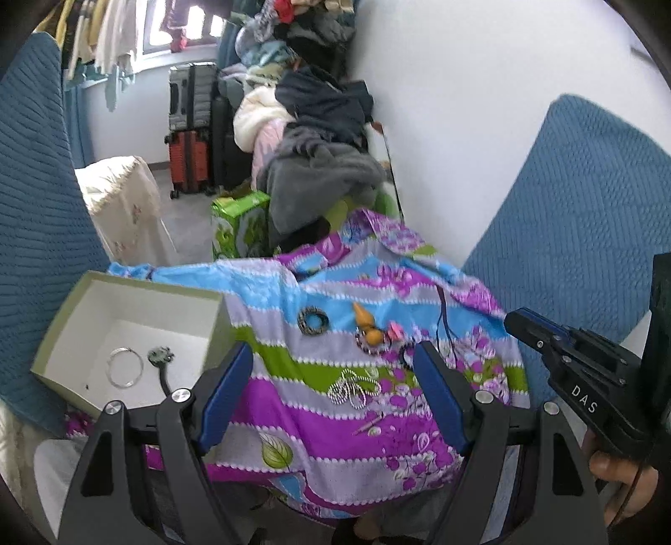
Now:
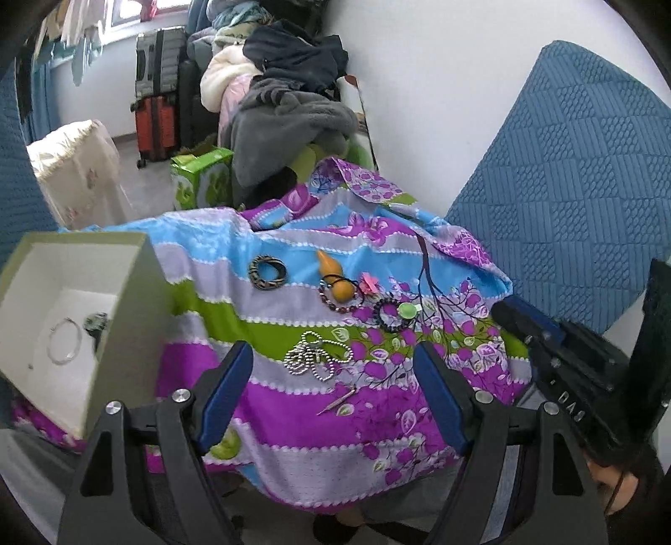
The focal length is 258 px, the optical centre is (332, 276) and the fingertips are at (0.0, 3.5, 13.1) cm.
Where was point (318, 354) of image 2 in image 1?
[354, 388]
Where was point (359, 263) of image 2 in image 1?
[387, 313]
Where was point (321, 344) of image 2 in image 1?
[356, 380]
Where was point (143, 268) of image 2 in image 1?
[221, 321]
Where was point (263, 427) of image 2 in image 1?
[311, 443]
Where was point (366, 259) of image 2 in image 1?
[393, 309]
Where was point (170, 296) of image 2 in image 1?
[233, 339]
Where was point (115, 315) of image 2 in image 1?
[203, 357]
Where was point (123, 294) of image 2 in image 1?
[210, 342]
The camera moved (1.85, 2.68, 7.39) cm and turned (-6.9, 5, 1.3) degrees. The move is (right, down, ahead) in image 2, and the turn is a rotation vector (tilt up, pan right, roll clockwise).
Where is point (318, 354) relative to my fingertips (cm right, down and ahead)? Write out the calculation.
Same point in image 1: (354, 388)
Lens distortion: too large to triangulate
Estimated depth ≈ 26.7 cm
Right of the camera ≈ -1.5 cm
Down from the camera ≈ 8.4 cm
Offset = (right, down, depth) − fingertips = (-1.5, 8.4, 26.7) − (0.0, 3.5, 13.1) = (-1.5, 4.9, 13.6) cm
If I closed now, would that point be between the fingertips? no
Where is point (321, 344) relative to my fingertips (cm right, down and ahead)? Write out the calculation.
Same point in image 1: (356, 380)
Lens distortion: too large to triangulate
Estimated depth ≈ 27.6 cm
Right of the camera = (x − centre x) × depth ÷ focal length = (321 − 332) × 27.6 ÷ 258 = -1.2 cm
Down from the camera = (y − centre y) × depth ÷ focal length = (344 − 276) × 27.6 ÷ 258 = 7.3 cm
Offset = (right, down, depth) − fingertips = (-1.2, 7.3, 27.6) − (0.0, 3.5, 13.1) = (-1.2, 3.8, 14.5) cm
If I closed now, would that point be between the fingertips? no
